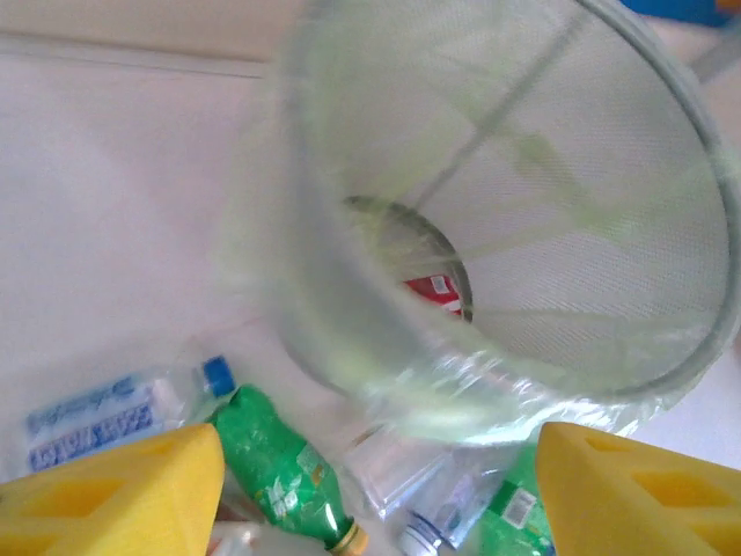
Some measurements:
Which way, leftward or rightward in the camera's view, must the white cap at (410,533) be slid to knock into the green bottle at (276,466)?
leftward

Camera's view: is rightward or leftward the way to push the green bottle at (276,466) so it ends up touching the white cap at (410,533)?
rightward

